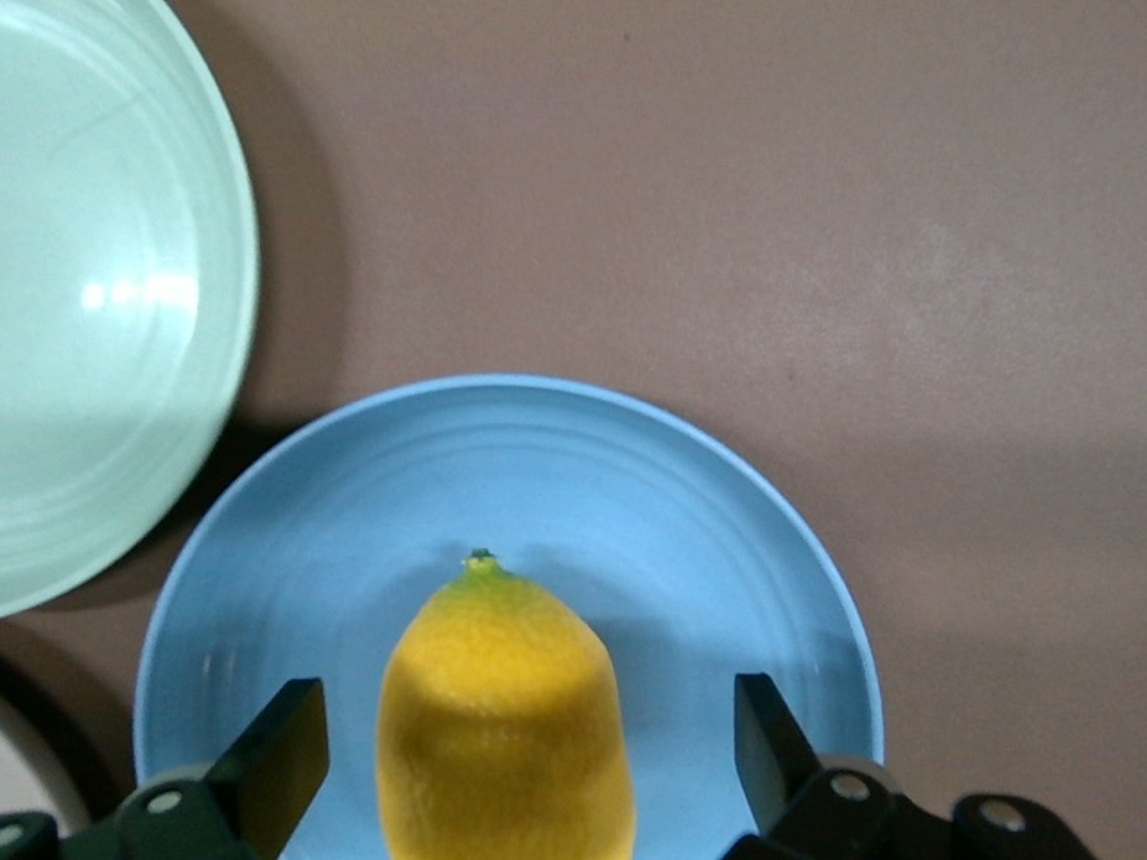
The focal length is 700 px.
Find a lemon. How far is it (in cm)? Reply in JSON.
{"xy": [506, 724], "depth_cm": 14.1}
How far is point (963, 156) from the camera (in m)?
0.19
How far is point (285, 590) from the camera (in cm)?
19.1
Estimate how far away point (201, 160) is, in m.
0.19
